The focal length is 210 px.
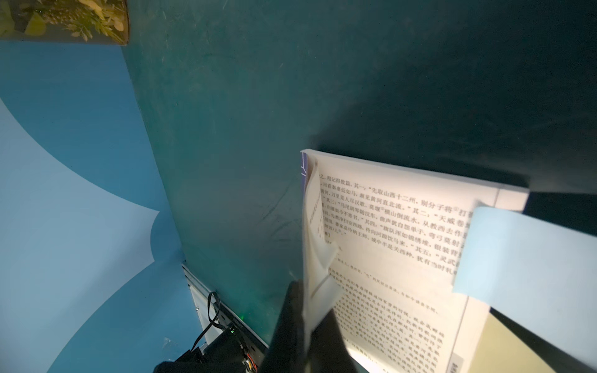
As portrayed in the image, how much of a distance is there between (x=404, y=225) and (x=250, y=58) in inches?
7.31

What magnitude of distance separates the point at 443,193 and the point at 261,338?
1.205 ft

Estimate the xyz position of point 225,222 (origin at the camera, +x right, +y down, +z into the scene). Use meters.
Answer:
(-0.111, 0.061, 0.325)

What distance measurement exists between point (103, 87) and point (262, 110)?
1.578 feet

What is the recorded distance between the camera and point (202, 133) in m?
0.298

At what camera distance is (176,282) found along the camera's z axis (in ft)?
2.035

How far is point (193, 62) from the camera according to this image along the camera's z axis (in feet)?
0.874

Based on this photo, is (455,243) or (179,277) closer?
(455,243)

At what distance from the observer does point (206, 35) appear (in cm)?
23.3

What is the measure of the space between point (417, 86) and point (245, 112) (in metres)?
0.161

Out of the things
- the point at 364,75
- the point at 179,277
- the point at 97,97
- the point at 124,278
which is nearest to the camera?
the point at 364,75

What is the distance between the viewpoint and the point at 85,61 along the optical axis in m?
0.433

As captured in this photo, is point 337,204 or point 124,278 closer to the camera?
point 337,204

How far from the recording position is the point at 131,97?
1.584 ft

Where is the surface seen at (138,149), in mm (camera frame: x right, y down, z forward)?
(-387, -68, 508)

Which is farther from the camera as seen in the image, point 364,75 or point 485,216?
point 364,75

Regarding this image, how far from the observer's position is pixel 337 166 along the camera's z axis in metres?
0.154

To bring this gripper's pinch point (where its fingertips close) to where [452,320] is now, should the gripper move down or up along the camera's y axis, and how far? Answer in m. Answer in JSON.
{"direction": "down", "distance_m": 0.032}

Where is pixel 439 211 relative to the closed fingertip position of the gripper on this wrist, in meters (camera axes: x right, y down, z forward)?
(0.080, -0.034, 0.024)

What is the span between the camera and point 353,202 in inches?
6.03

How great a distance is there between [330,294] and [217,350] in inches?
16.97

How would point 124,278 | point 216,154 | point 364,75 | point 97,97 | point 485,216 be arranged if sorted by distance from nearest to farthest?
point 485,216 < point 364,75 < point 216,154 < point 97,97 < point 124,278

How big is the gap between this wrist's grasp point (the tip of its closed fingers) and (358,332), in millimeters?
136

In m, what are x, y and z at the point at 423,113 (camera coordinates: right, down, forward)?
(0.070, -0.034, 0.117)

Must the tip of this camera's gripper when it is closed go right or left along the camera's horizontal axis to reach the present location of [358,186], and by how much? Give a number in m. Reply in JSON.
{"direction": "right", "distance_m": 0.043}

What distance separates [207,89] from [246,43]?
91 millimetres

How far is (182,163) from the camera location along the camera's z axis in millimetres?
384
